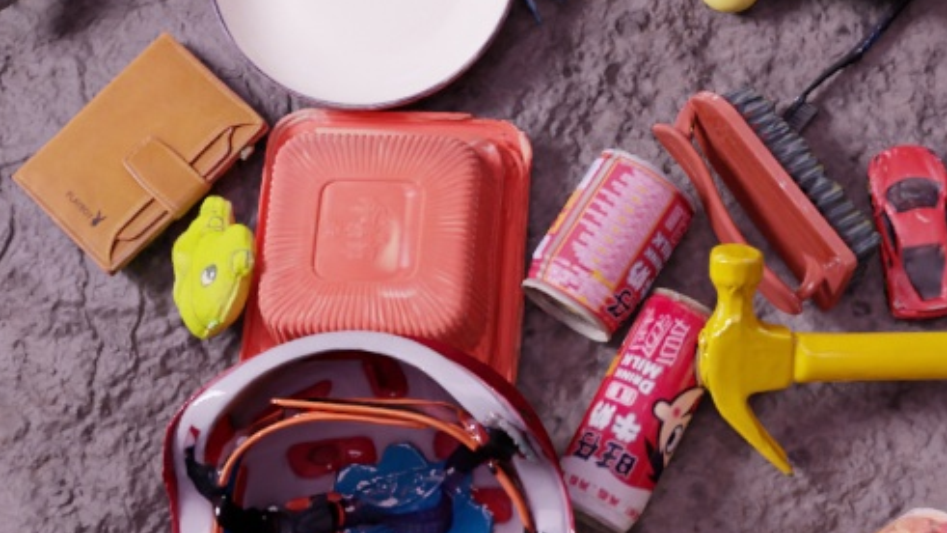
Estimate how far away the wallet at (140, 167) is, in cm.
106.6
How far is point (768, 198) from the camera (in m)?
0.985
